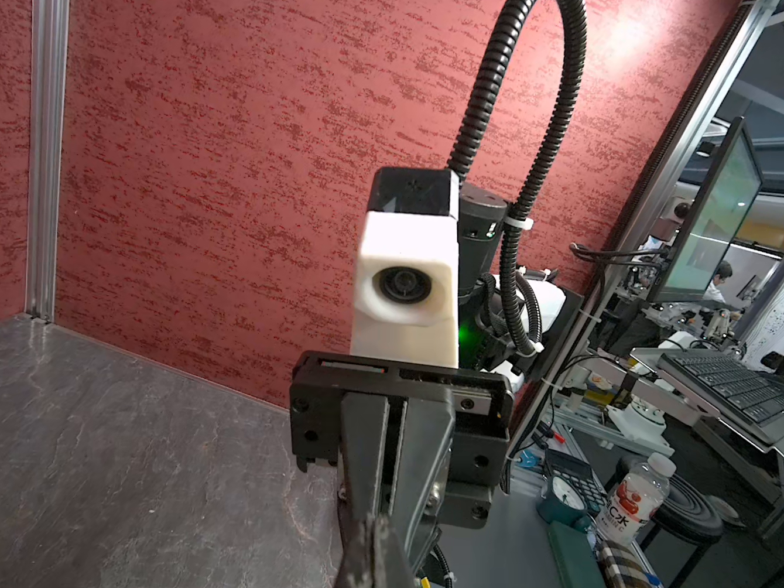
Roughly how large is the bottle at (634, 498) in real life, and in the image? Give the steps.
Actual size ≈ 18.0 cm
Edges: (605, 538), (666, 457)
Size in pixels = √((666 − 605)² + (538 − 457)²) = 101 px
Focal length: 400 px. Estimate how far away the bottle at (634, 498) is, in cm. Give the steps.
Depth = focal length × actual size / size in pixels = 400 × 18.0 / 101 = 71.3 cm
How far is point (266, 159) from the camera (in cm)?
70.2
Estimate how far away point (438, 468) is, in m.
0.148
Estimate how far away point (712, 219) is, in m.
0.570
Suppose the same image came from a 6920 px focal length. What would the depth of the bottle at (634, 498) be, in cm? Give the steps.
Depth = focal length × actual size / size in pixels = 6920 × 18.0 / 101 = 1233.3 cm
